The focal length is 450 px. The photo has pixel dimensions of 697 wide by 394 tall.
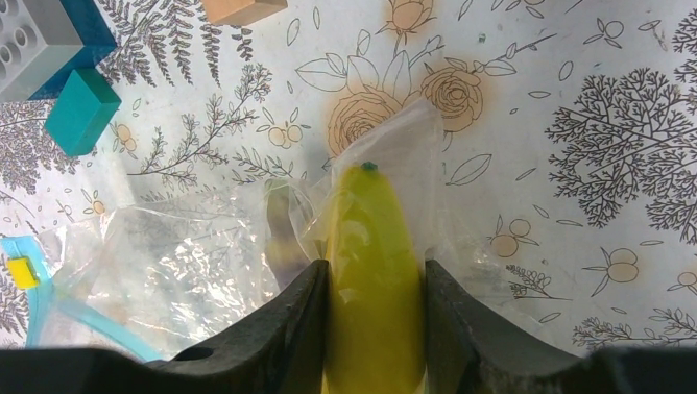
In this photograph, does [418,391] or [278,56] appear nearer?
[418,391]

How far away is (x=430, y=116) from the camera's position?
0.616 ft

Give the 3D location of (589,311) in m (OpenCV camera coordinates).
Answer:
(0.103, 0.049, 0.184)

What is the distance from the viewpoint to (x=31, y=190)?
1.064 ft

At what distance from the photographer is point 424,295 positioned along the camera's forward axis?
13.0 centimetres

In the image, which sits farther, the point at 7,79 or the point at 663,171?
the point at 7,79

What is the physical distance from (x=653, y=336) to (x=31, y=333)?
0.438 metres

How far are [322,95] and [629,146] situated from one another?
0.421 feet

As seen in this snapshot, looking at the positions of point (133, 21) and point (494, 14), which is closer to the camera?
point (494, 14)

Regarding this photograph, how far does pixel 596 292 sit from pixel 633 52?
0.095 meters

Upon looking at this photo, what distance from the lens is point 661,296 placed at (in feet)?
0.557

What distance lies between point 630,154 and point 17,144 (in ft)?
1.186

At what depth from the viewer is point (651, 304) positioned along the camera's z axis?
0.172 meters

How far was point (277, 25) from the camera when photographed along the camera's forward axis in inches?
8.21

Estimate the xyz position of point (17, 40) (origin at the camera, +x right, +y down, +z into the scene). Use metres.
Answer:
(-0.155, -0.073, 0.222)

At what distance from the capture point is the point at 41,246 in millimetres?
337

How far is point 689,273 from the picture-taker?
0.163 m

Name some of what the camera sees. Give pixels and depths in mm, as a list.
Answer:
- teal block (81,109): 260 mm
- yellow banana (374,241): 132 mm
- grey brick (20,37): 223 mm
